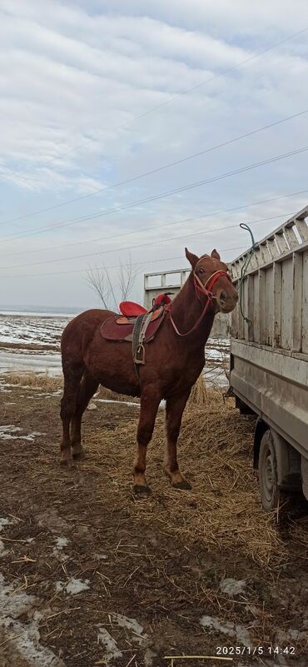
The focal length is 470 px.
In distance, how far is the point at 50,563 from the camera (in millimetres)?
3086

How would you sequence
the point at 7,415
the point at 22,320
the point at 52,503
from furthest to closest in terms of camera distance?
the point at 22,320
the point at 7,415
the point at 52,503

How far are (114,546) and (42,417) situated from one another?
178 inches

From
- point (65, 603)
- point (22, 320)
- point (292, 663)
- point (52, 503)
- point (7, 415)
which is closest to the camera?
point (292, 663)

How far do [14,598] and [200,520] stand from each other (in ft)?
5.11

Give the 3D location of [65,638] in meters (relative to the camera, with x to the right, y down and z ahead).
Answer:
(-0.44, 1.52, 2.34)

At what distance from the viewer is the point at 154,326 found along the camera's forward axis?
14.8ft

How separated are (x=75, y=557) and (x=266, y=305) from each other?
8.04ft

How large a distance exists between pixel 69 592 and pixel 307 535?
1800 millimetres

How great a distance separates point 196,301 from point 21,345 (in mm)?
25219

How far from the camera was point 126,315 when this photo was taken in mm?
5102

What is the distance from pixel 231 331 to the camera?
236 inches

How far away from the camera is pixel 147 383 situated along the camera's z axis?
436 cm

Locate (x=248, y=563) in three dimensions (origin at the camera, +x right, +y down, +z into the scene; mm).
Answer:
(631, 1535, 3131)

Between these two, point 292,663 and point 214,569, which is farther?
point 214,569

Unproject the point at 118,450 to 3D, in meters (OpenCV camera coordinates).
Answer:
(-0.43, 1.44, 5.74)

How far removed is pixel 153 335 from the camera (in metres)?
4.43

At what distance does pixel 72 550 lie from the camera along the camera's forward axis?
3.27m

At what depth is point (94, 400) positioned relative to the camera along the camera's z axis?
9461 millimetres

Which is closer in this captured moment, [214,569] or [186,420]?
[214,569]

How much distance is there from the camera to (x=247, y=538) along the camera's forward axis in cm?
340

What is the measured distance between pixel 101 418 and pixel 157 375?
3.60 metres

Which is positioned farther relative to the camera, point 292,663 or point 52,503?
point 52,503
